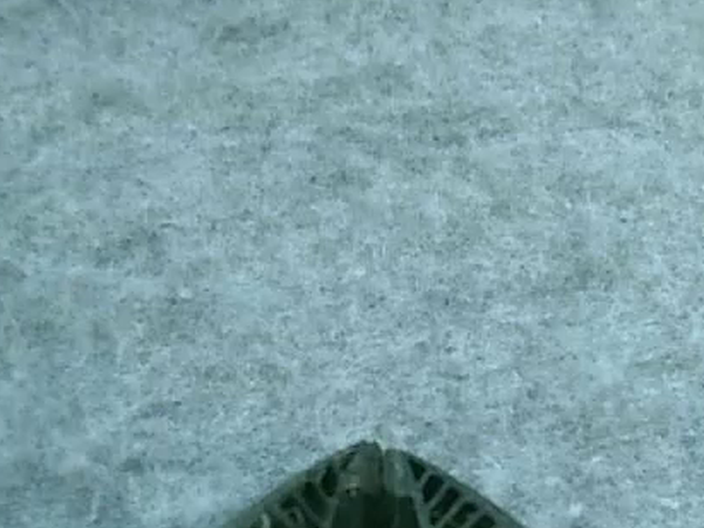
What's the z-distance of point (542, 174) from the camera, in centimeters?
~18.2 cm
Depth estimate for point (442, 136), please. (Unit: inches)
~7.4 in
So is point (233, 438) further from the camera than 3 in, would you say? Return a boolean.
True
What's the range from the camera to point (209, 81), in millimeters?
~196 mm
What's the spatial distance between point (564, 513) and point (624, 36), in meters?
~0.123 m
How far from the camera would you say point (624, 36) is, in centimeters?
~19.9 cm
